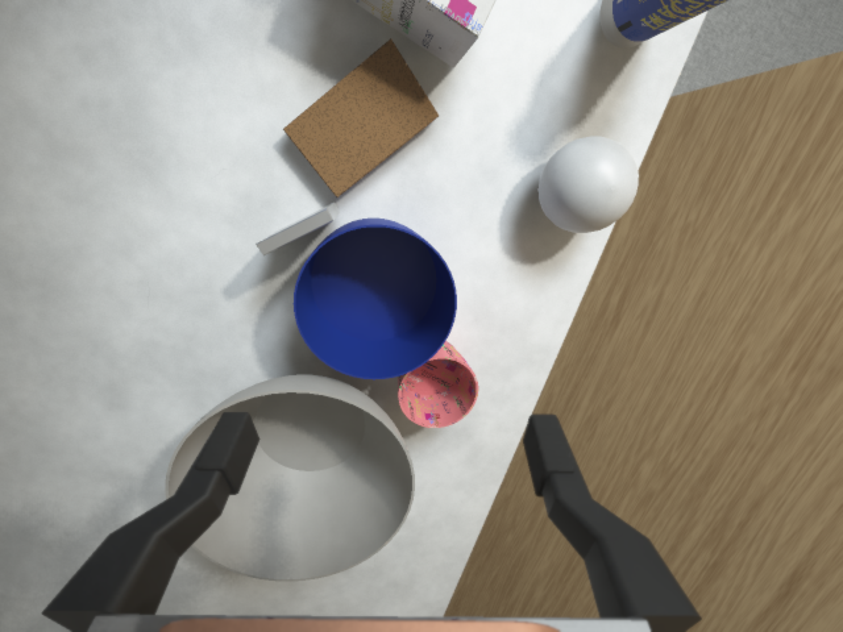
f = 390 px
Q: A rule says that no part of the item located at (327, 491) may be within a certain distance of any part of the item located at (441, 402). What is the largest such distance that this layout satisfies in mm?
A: approximately 12 mm
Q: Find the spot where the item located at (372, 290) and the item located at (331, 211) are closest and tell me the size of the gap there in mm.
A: approximately 7 mm
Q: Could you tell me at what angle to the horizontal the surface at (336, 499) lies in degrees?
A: approximately 61°
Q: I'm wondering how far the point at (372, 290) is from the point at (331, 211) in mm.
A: approximately 85 mm
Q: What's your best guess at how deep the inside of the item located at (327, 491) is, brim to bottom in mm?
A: approximately 80 mm
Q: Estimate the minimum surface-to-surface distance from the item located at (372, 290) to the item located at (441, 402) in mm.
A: approximately 6 mm
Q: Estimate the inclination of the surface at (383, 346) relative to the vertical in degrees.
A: approximately 4°
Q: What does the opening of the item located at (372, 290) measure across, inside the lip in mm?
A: approximately 105 mm
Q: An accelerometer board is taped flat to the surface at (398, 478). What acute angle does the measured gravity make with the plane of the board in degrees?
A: approximately 19°
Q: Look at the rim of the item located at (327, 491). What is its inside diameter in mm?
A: approximately 167 mm
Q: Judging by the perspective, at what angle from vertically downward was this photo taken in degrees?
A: approximately 21°
